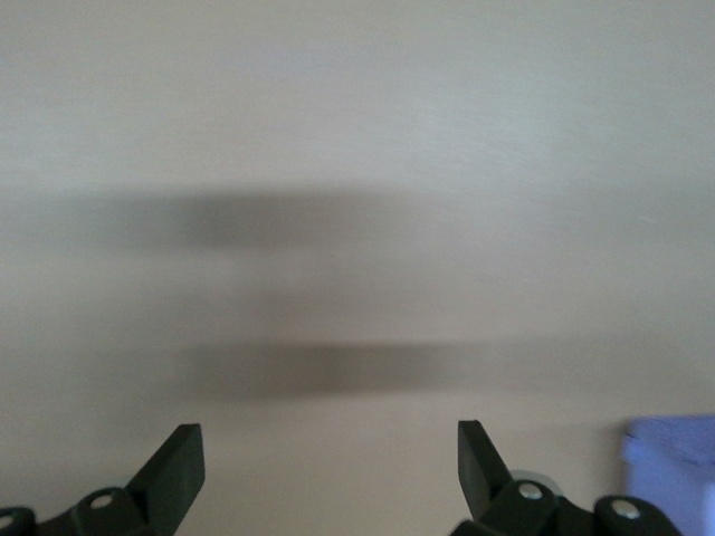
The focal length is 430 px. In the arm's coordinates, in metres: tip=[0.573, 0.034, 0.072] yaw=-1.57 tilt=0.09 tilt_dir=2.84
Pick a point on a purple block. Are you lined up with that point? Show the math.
Purple block: at (668, 451)
Spot straight below the gripper: (342, 350)
Offset right in the picture ≈ 0.166 m
Offset up in the picture ≈ -0.045 m
Picture right, in the arm's axes = (cos(yaw), sin(yaw)) = (cos(-1.57), sin(-1.57)) = (0.001, -1.000)
Picture up, in the arm's axes = (-sin(yaw), cos(yaw)) = (1.000, 0.001)
Move = offset right * picture right + offset up * picture up = 0.166 * (0.001, -1.000) + (-0.045) * (1.000, 0.001) = (-0.045, -0.166) m
Goal = tip + move = (0.573, 0.034) + (-0.045, -0.166) = (0.528, -0.132) m
Length of the move = sqrt((-0.045)^2 + (-0.166)^2) = 0.172 m
Lined up (within 0.02 m)? 0.172 >= 0.02, so no
